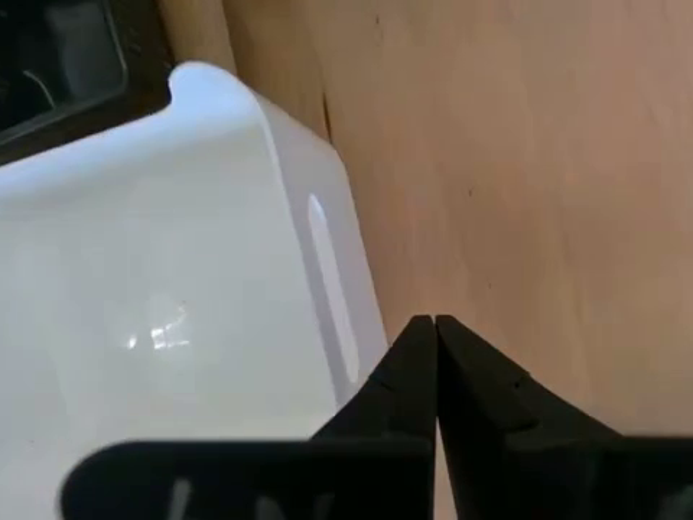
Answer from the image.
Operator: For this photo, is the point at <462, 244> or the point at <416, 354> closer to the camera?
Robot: the point at <416, 354>
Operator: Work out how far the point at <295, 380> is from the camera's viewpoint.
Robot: 24.2 cm
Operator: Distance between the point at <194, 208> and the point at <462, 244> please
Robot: 13.6 cm
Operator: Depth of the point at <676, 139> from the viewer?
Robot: 19.0 cm
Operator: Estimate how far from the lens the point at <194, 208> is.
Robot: 24.1 cm
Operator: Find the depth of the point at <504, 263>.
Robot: 22.0 cm
